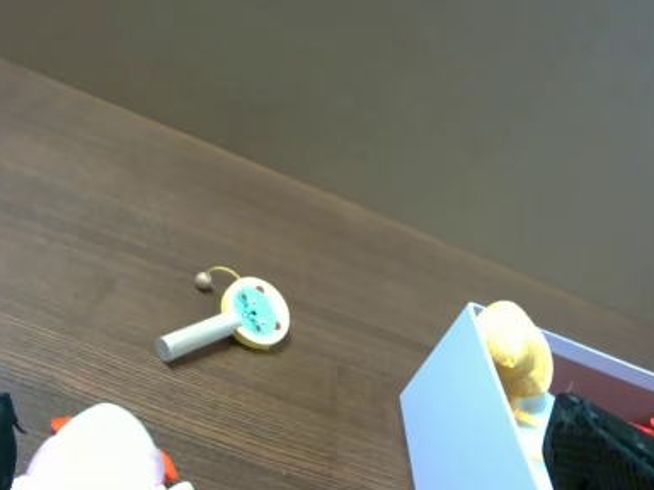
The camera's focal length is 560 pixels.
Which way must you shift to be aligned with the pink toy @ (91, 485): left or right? left
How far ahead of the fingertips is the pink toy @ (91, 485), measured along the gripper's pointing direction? 7.2 cm
